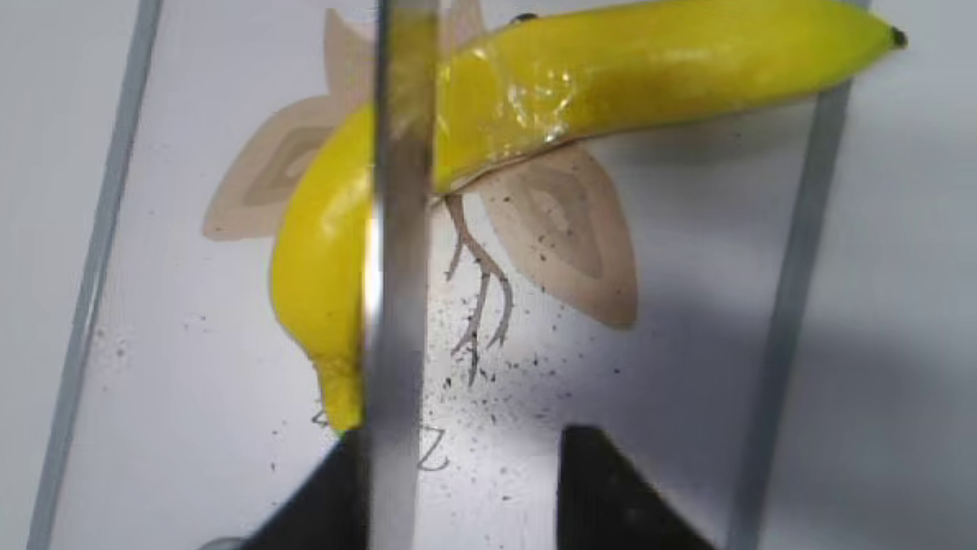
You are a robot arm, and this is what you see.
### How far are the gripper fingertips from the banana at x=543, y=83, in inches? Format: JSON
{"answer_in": 5.0}

